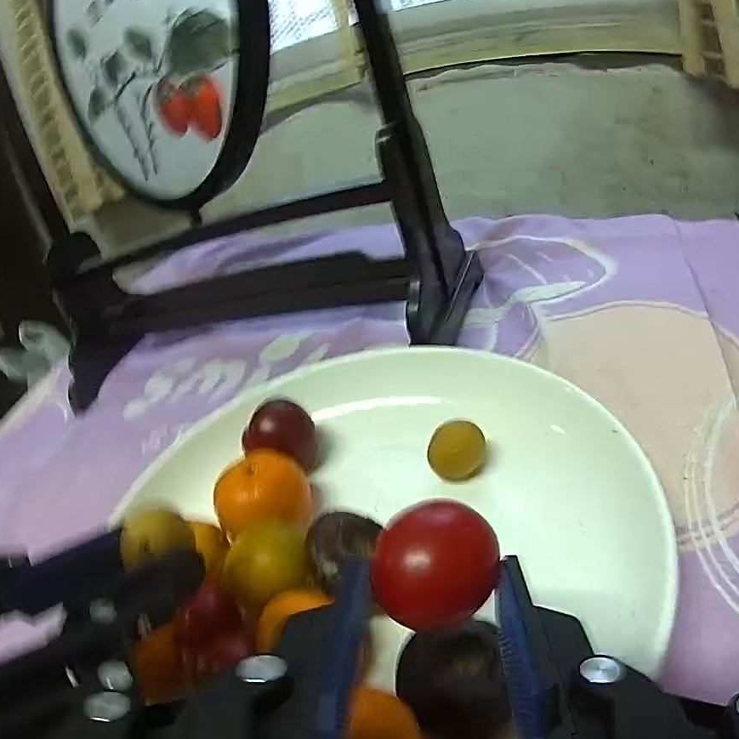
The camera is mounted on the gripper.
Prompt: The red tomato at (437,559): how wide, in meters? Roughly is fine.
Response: Close to 0.03m.

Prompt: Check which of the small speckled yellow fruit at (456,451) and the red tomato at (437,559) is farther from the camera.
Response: The small speckled yellow fruit is farther.

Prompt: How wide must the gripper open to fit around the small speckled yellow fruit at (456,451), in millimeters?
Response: 26mm or so.

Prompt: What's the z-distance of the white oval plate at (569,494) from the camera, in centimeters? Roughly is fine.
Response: It's about 21cm away.

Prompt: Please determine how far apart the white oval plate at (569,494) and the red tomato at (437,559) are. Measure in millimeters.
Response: 120mm or so.

